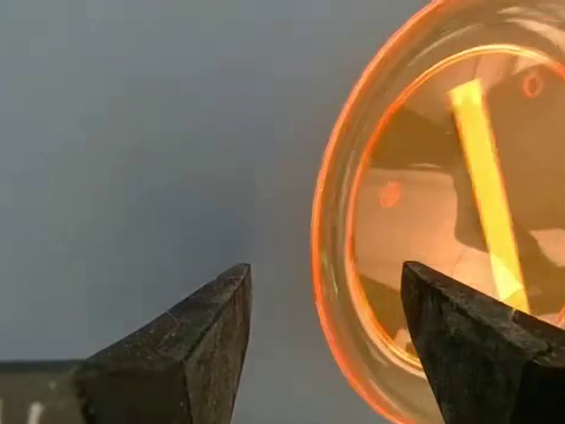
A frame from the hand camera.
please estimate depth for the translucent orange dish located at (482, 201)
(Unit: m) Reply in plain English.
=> Approximately 0.14 meters.
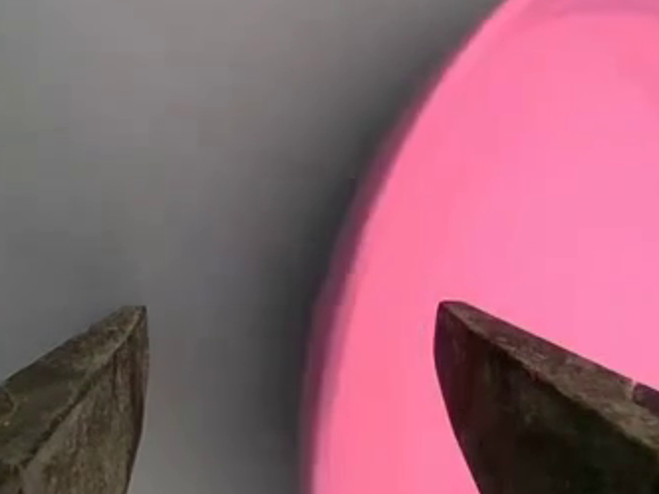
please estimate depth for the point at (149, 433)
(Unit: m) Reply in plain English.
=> Approximately 0.12 meters.
